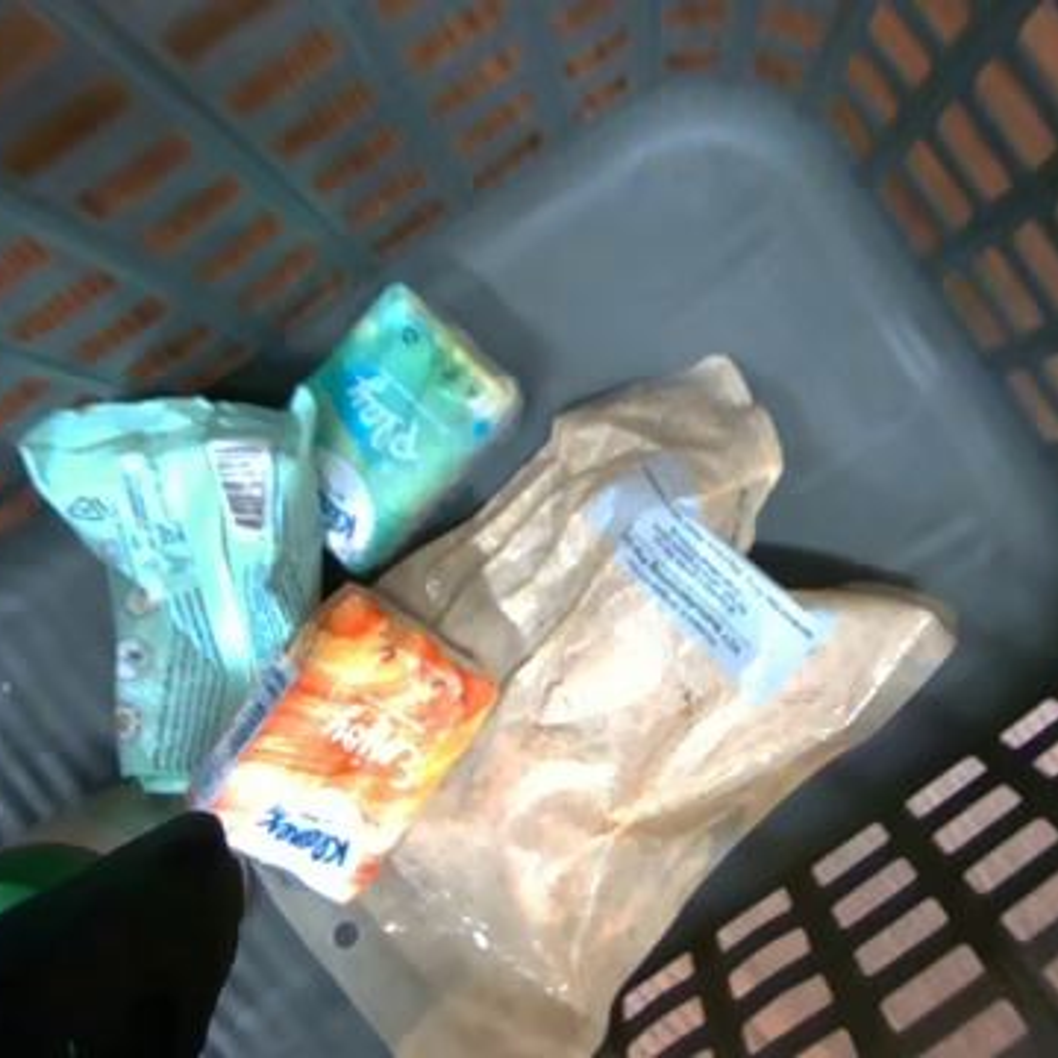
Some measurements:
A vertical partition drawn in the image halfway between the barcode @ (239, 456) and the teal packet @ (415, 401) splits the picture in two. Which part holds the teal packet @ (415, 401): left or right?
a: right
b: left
a
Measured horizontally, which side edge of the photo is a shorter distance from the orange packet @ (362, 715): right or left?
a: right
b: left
b
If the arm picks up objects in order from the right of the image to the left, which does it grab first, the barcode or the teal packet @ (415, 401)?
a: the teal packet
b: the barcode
a
